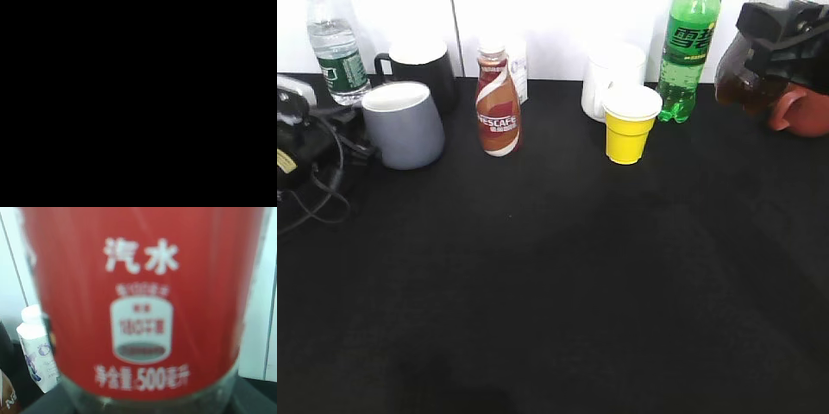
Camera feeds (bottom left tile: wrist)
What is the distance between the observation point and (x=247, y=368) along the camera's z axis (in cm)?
46.7

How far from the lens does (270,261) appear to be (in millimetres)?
391

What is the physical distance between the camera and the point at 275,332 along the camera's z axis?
0.429 metres

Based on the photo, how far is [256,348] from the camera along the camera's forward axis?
451mm

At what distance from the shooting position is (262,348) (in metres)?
0.448
